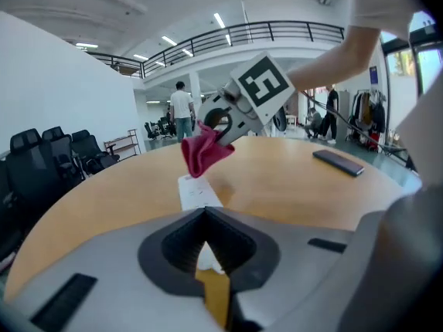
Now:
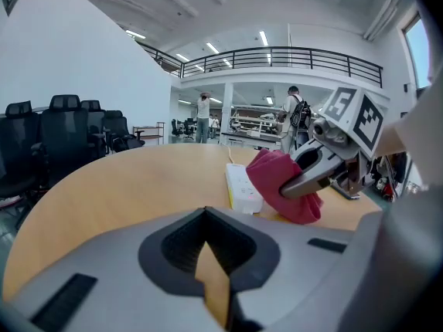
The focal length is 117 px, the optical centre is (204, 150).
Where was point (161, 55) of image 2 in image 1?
[117, 60]
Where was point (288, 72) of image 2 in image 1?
[250, 48]
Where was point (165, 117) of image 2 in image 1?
[135, 123]
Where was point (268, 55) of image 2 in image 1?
[227, 36]
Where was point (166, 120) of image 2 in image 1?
[137, 125]
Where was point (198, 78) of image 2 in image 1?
[160, 74]
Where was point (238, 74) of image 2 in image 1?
[200, 61]
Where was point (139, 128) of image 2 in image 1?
[110, 142]
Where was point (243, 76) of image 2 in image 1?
[206, 61]
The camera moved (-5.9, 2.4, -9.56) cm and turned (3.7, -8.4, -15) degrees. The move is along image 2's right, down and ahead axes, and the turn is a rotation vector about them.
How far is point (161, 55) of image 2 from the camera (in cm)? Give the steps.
In image 1: (117, 60)
Lens distortion: too large to triangulate
Estimated depth ≈ 376.3 cm
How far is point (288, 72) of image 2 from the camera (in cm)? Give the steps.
In image 1: (250, 48)
Lens distortion: too large to triangulate
Estimated depth ≈ 250.0 cm
